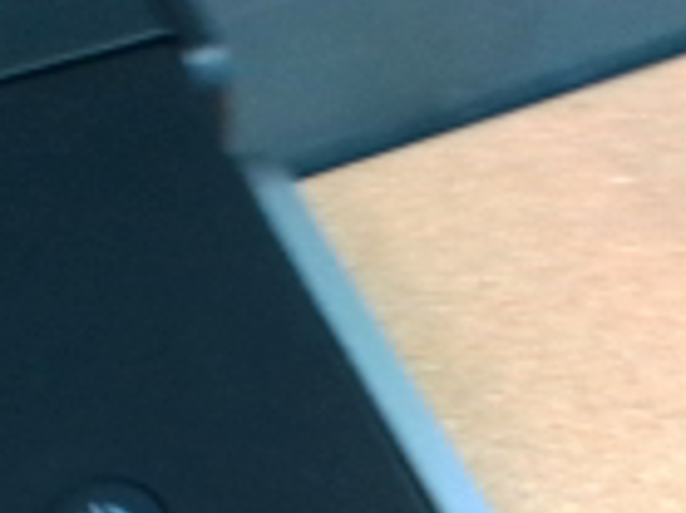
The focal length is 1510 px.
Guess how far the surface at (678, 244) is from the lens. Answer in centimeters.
58.0 centimeters

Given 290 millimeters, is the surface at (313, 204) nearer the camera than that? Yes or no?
no

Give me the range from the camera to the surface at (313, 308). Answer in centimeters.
16.5 centimeters

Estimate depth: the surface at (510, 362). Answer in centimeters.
54.0 centimeters

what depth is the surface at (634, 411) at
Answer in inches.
20.8 inches

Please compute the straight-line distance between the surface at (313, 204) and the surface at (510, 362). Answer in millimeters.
102 millimeters

